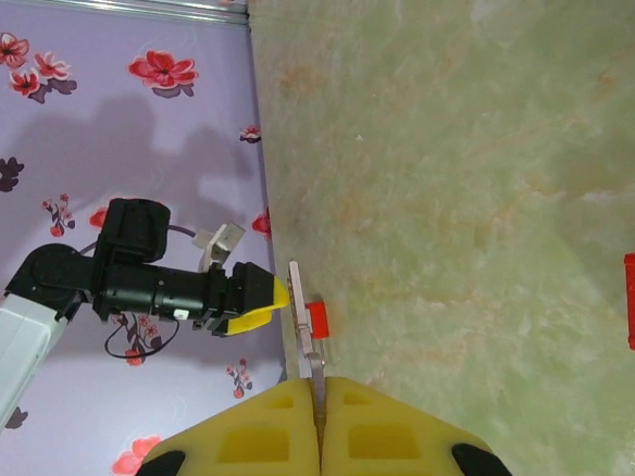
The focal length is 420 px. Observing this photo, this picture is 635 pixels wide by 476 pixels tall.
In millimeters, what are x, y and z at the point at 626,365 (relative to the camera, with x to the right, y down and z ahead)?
(159, 66, 219)

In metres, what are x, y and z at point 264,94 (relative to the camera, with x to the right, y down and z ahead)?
(-0.086, -0.236, 0.688)

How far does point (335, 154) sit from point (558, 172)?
275mm

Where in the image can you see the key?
[298,304]

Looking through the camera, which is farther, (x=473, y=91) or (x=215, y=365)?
(x=215, y=365)

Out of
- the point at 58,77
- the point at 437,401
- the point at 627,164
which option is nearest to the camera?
the point at 627,164

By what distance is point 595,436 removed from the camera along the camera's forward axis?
0.779 feet

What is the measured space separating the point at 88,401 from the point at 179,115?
507 millimetres

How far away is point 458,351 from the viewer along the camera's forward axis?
33.1cm

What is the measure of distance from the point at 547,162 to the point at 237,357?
2.117 feet

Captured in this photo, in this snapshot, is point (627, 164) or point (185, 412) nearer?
point (627, 164)

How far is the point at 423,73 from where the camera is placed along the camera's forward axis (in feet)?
1.117

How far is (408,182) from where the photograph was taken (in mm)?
371

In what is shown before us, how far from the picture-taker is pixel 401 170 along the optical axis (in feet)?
1.239

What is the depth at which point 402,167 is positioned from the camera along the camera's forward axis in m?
0.376

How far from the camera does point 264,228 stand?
0.812 meters

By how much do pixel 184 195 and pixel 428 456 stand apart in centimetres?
74.8

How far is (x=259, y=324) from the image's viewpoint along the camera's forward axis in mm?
558
